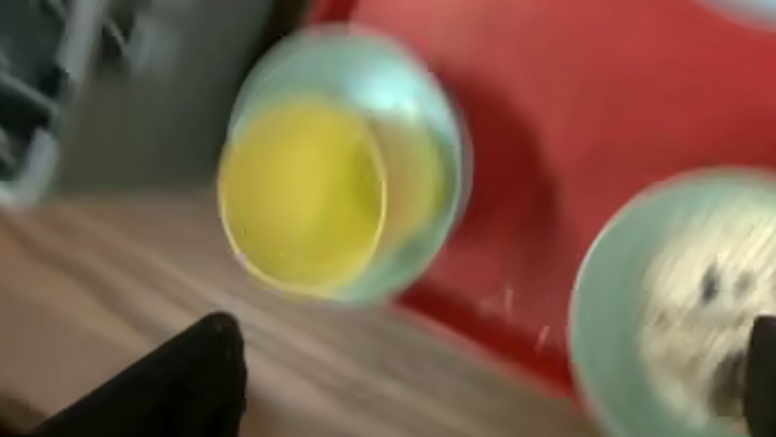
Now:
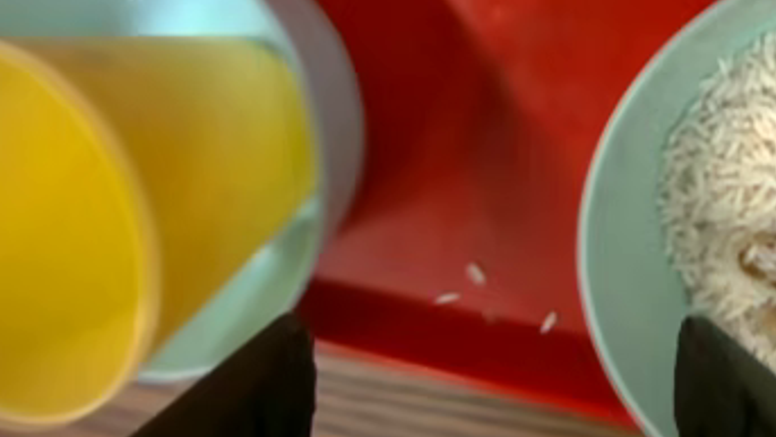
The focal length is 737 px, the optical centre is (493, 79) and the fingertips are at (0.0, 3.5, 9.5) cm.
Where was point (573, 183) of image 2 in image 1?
[580, 256]
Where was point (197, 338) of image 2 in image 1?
[359, 284]
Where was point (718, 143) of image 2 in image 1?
[664, 255]
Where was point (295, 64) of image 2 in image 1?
[445, 146]
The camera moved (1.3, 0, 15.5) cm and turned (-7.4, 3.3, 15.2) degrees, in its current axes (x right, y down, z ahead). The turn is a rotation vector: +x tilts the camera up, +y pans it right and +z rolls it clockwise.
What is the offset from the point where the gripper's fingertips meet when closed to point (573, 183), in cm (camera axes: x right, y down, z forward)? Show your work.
Same point in image 1: (580, 256)
Lens distortion: small
Corrected for the turn = (580, 256) rotated by (7.4, -3.3, -15.2) degrees = (566, 136)
Shift in y = 136 - 183 = -47 px
Pixels from centre = 136 - 79 = 57 px
Depth = (focal length × move down - pixels from centre × move ahead) / shift = (737 × 0 - 57 × 15.5) / (-47) = (0 - 883.5) / (-47) = -883.5 / (-47) = 18.8 cm
Right of the camera = (x - centre x) × depth / focal length = (573 - 493) × 18.8 / 737 = 2.0 cm
Down from the camera = (y - centre y) × depth / focal length = (183 - 79) × 18.8 / 737 = 2.7 cm
Offset = (right, down, depth) - fingertips = (2.0, 2.7, 18.8) - (0.0, 3.5, 9.5) = (2.0, -0.8, 9.3) cm
Between the fingers? no
